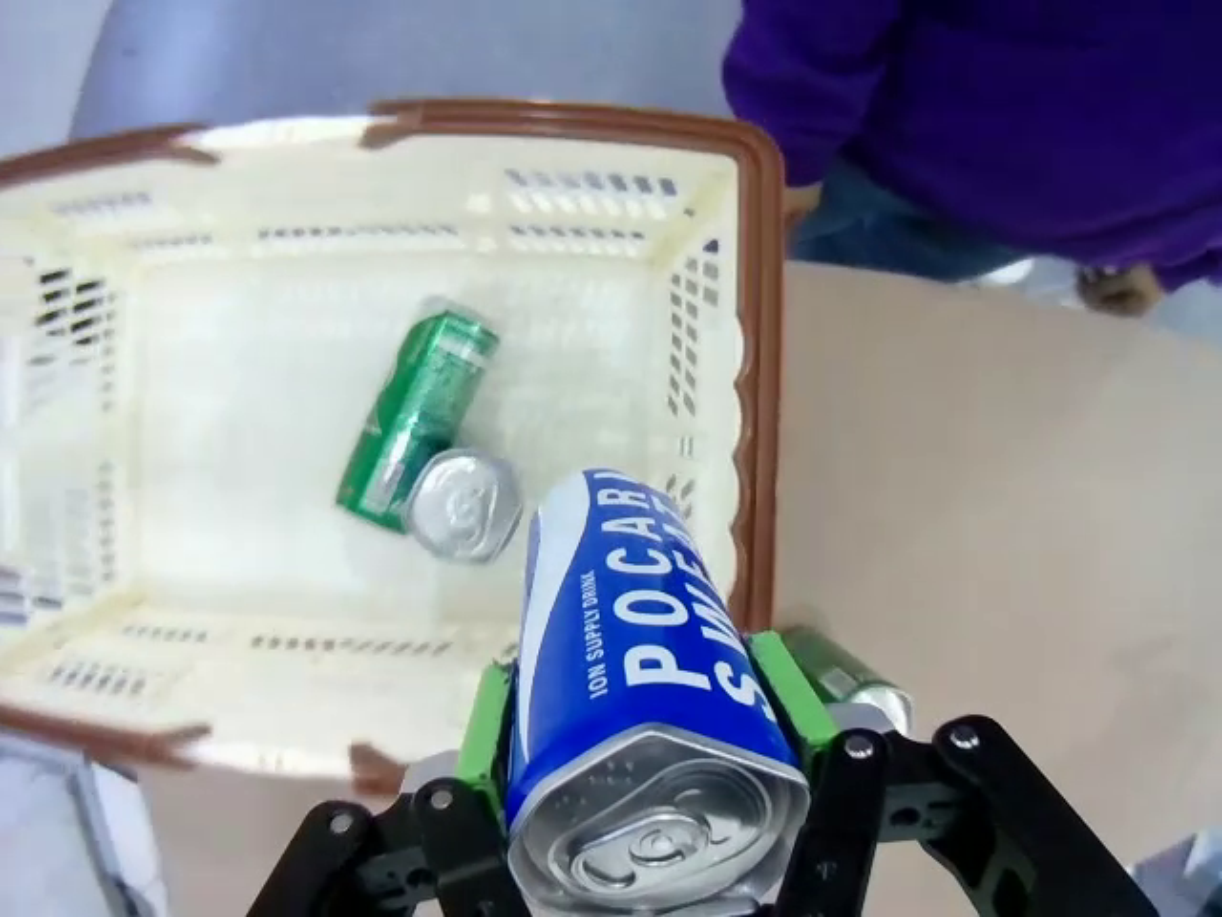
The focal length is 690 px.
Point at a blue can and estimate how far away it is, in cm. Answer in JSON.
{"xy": [631, 709], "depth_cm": 9.9}
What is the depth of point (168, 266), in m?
0.382
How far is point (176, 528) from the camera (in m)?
0.402
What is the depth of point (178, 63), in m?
1.164
